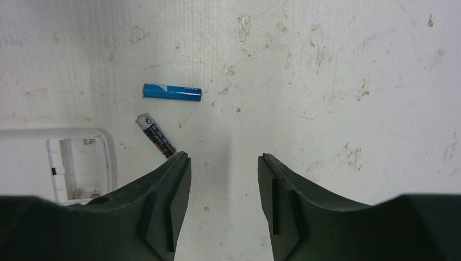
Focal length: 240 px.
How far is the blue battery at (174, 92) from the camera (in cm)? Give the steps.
Actual size: about 4.3 cm
Edge pixels: (143, 90), (201, 95)
Apparent size = sqrt((201 - 143)^2 + (95 - 90)^2) = 58 px
Depth = focal length * actual size / apparent size = 240 * 4.3 / 58 = 17.8 cm
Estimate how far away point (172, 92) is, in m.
0.175
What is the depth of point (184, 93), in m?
0.177
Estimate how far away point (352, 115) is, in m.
0.233
